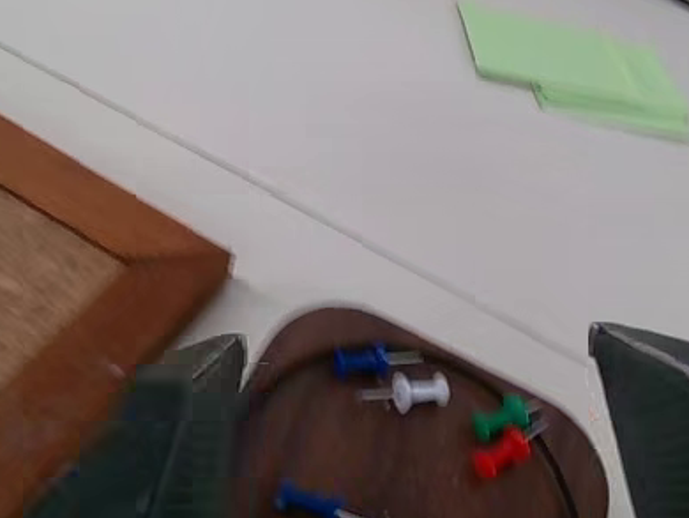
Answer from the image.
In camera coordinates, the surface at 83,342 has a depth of 0.15 m.
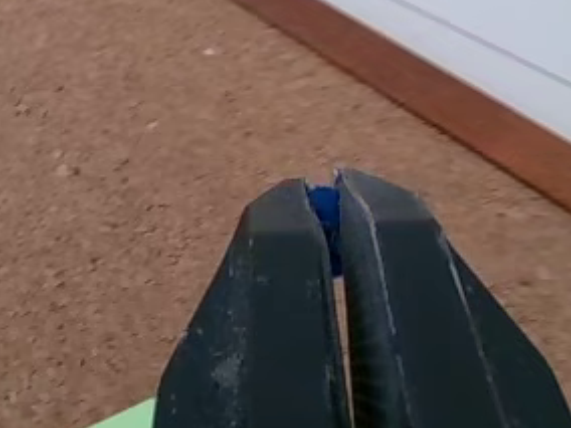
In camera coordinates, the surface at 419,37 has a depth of 0.24 m.
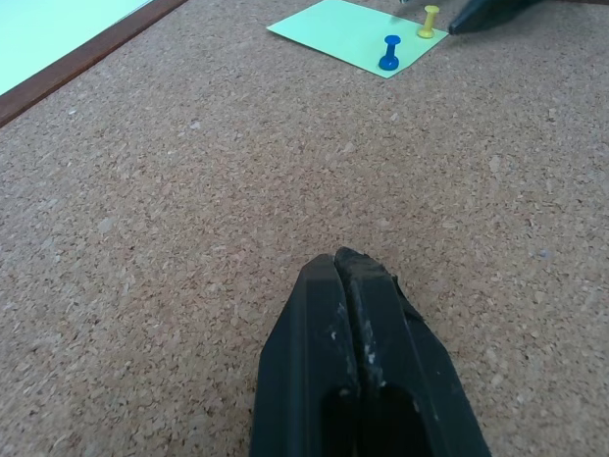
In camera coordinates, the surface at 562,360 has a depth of 0.09 m.
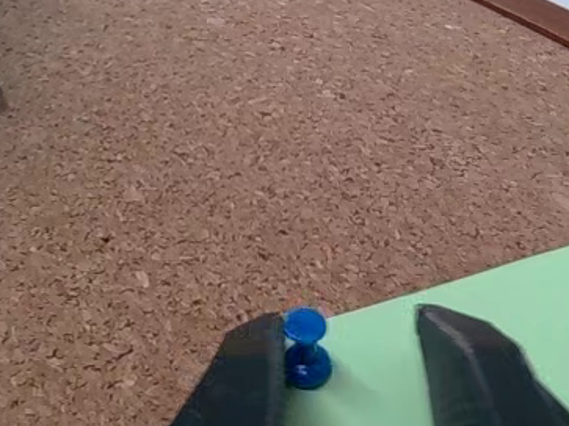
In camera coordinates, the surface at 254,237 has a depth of 0.13 m.
